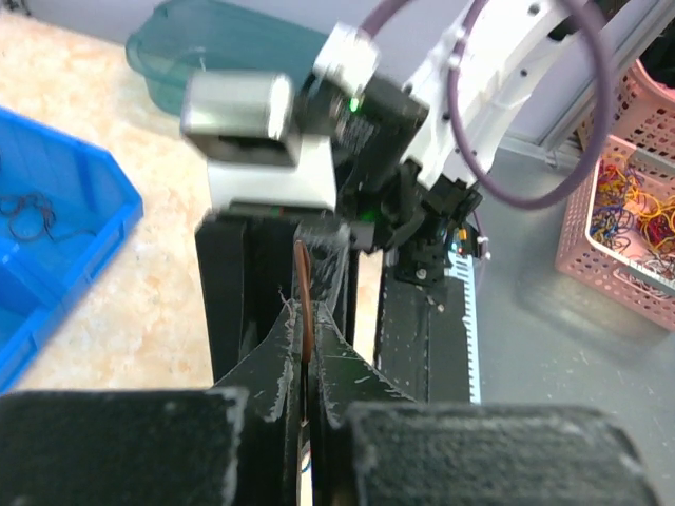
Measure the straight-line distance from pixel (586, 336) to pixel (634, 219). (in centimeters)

Best guess: 27.1 cm.

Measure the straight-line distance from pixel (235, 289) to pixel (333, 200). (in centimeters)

Best guess: 5.9 cm.

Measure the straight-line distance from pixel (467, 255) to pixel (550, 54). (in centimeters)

Best guess: 33.4 cm.

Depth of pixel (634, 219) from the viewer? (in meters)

Around 0.796 m.

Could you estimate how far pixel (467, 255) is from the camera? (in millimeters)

Roughly 683 mm.

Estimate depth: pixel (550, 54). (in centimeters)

Looks like 39.7 cm.

